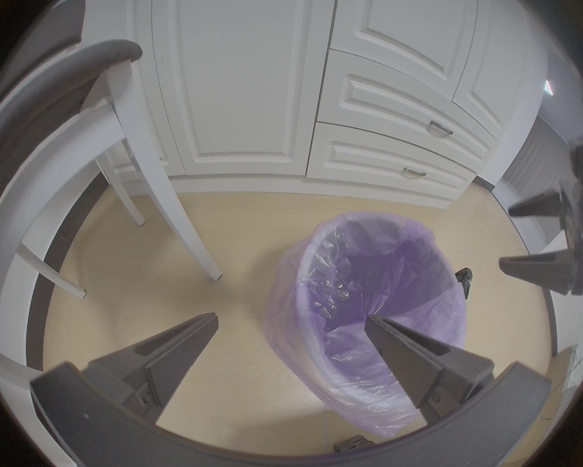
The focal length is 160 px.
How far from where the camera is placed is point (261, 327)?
0.326 m

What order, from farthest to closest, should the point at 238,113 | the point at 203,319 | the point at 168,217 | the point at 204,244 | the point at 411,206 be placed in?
the point at 411,206
the point at 204,244
the point at 238,113
the point at 168,217
the point at 203,319

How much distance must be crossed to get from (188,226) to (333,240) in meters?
0.213

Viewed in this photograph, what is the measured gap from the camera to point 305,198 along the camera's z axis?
1.927 ft

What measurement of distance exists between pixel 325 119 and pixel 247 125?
8.07 inches

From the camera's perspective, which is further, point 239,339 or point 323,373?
point 239,339

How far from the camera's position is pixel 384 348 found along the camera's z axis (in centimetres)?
6.6

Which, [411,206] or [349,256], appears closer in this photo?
[349,256]

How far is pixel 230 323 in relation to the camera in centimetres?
32.2

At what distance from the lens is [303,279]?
6.07 inches

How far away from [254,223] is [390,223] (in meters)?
0.381

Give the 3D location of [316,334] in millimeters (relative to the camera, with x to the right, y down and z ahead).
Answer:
(21, 86, 125)

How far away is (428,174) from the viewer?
0.499 m

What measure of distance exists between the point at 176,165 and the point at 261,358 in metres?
0.596

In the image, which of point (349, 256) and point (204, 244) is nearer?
point (349, 256)

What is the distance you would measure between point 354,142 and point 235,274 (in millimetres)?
492

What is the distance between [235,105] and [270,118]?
0.095 metres

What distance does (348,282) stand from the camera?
25.6cm

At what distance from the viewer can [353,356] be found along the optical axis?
12.8 centimetres

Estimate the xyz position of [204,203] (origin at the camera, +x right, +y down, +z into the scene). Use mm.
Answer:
(-303, -107, 529)

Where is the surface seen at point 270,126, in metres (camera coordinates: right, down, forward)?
(-0.054, -0.282, 0.386)

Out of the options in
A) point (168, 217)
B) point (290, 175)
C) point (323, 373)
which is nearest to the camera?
point (323, 373)

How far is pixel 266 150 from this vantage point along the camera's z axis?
0.445 m
